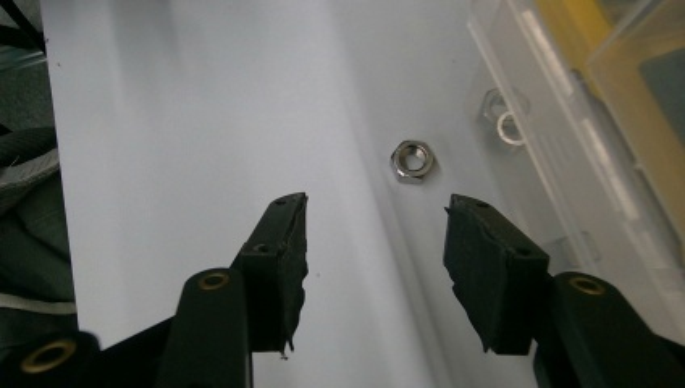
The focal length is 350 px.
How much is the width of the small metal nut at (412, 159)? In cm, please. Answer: Roughly 2.2 cm.
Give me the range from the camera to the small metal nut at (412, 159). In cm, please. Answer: Roughly 19.7 cm.
